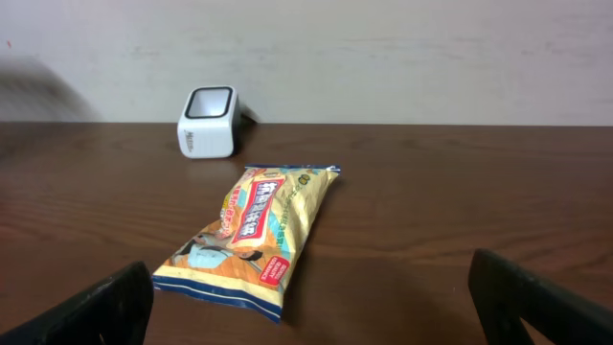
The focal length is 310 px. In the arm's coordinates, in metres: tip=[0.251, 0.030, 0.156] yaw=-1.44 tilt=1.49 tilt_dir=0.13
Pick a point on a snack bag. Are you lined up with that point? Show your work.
Snack bag: at (231, 267)
Going straight down, the gripper lands: below the picture
Error right in the picture ~ -0.064 m
Error up in the picture ~ 0.117 m
Picture right, in the arm's axes = (cos(yaw), sin(yaw)) = (cos(-1.44), sin(-1.44)) = (0.130, -0.991)
Picture up, in the arm's axes = (-sin(yaw), cos(yaw)) = (0.991, 0.130)
Move = error right * picture right + error up * picture up = -0.064 * (0.130, -0.991) + 0.117 * (0.991, 0.130) = (0.108, 0.079) m
New position = tip + move = (0.251, 0.030) + (0.108, 0.079) = (0.359, 0.109) m
Length of the move = sqrt(0.108**2 + 0.079**2) = 0.134 m
Lined up (within 0.02 m)? 0.134 >= 0.02, so no
